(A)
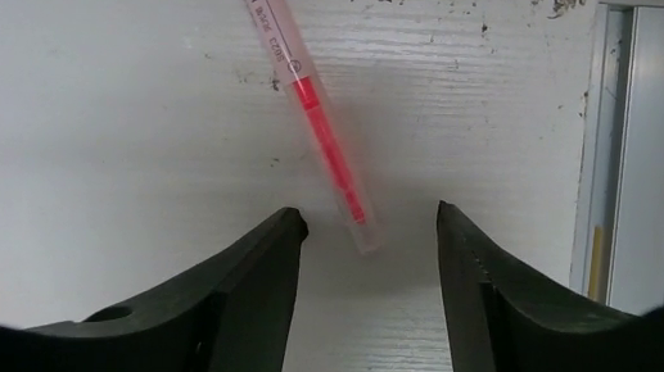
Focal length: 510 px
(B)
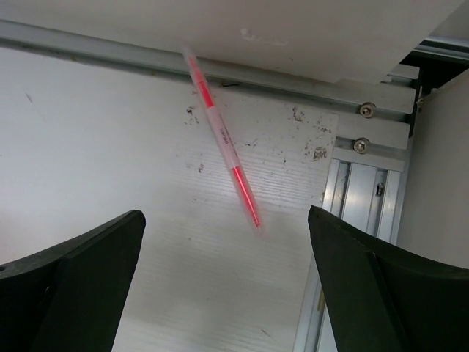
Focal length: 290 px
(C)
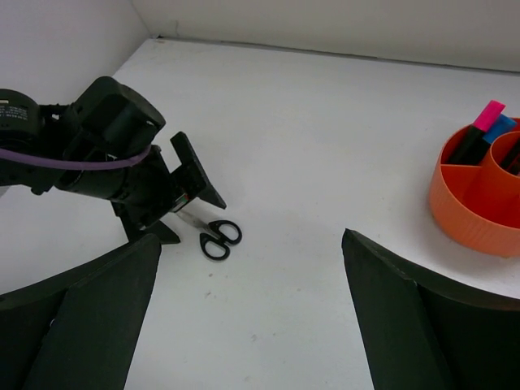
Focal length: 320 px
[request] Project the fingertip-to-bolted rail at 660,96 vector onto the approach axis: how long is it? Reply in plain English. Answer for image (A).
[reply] The fingertips would come level with the bolted rail at 660,96 after a forward move of 4.4 centimetres.
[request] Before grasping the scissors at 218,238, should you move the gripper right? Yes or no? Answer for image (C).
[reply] no
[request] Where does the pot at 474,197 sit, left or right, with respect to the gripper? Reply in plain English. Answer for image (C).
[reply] To line up with the pot at 474,197, the gripper must shift right.
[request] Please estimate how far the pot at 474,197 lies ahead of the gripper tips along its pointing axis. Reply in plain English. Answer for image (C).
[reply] Along where the gripper points, the separation between its tips and the pot at 474,197 is 15.8 centimetres.
